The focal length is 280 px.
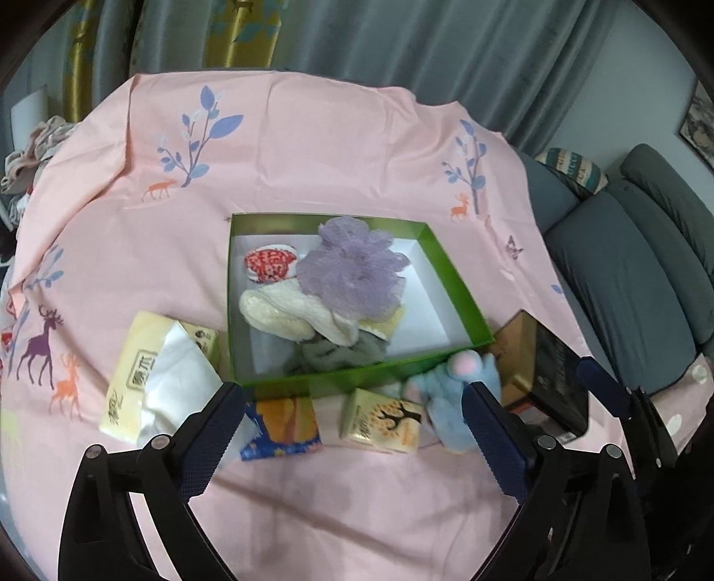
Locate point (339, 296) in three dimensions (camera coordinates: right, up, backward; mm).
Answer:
(-13, 8, -249)

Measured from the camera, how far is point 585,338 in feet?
1.806

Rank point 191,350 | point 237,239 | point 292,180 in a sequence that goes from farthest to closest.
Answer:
point 292,180, point 237,239, point 191,350

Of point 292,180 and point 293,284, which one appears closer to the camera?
point 293,284

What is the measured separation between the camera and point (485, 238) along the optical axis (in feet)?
1.782

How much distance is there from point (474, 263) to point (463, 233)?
3.32 inches

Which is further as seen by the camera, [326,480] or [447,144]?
[447,144]

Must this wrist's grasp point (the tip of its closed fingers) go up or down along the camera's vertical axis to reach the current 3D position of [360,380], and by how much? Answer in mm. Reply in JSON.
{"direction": "down", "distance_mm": 34}

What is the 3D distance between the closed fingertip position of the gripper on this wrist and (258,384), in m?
0.096

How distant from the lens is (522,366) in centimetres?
24.4

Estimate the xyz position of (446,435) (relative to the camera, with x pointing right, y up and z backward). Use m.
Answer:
(0.084, -0.119, -0.221)

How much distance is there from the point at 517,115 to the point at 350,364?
135.6 cm

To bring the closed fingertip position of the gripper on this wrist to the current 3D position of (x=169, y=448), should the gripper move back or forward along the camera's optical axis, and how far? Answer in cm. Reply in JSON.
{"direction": "back", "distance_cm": 7.1}

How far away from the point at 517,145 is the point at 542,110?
0.249 m

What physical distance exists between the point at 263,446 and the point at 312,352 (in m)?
0.091

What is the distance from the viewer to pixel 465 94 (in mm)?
799

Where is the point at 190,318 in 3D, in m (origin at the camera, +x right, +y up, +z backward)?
(-0.180, -0.014, -0.266)

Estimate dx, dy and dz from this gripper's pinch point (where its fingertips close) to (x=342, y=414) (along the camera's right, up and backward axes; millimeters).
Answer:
(-11, -74, -129)

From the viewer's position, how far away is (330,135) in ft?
1.478

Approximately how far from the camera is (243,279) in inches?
12.31

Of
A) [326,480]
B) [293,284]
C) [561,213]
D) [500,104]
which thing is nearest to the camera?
[326,480]

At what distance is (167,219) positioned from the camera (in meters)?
0.327

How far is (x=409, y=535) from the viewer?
0.193 meters

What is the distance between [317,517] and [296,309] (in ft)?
0.641

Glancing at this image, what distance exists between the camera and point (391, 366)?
23.3 centimetres

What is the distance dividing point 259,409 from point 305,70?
931 millimetres

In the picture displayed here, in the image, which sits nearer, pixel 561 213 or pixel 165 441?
pixel 165 441
